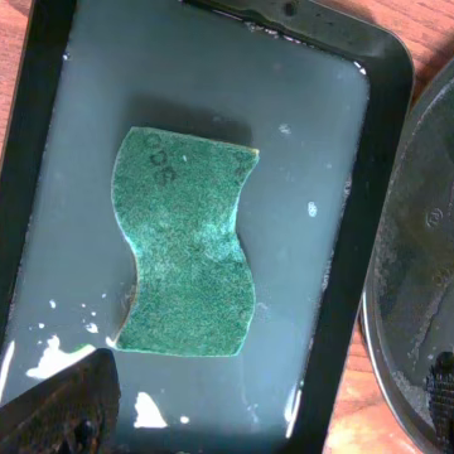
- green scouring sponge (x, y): column 184, row 240
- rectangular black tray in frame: yes
